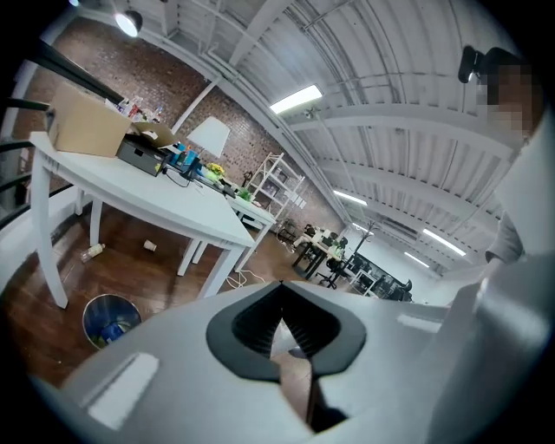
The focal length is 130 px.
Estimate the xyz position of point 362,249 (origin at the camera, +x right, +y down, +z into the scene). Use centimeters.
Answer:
(385.9, 139.5, 530.3)

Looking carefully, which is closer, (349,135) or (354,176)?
(349,135)

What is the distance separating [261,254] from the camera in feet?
7.947

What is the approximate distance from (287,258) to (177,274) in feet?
8.237

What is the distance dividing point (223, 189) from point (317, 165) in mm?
3423

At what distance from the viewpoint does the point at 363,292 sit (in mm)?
4239

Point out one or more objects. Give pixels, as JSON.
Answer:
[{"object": "round metal trash can", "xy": [109, 319]}]

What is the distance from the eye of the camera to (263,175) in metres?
3.453

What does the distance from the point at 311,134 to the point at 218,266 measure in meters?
3.753

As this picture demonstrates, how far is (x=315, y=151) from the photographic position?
3770 mm

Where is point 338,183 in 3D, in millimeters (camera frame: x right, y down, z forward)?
(2325, -1367, 4704)

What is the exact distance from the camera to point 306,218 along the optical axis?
5.297 metres

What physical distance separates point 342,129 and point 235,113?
2.403 meters

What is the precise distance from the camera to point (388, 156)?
2.016 m

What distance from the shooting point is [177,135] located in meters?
2.060

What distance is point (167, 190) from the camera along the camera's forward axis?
363 millimetres

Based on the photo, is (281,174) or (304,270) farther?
(281,174)

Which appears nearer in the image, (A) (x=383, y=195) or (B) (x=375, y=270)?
(A) (x=383, y=195)
